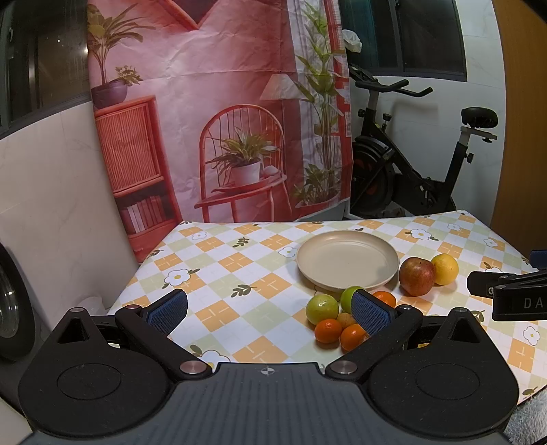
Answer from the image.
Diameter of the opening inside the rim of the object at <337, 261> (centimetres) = 18.5
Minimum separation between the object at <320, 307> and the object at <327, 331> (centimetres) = 1.2
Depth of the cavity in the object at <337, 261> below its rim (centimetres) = 2.1
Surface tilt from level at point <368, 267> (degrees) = 1
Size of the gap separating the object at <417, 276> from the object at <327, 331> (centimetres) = 14.1
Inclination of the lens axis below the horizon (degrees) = 26
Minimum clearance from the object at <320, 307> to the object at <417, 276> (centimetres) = 12.7
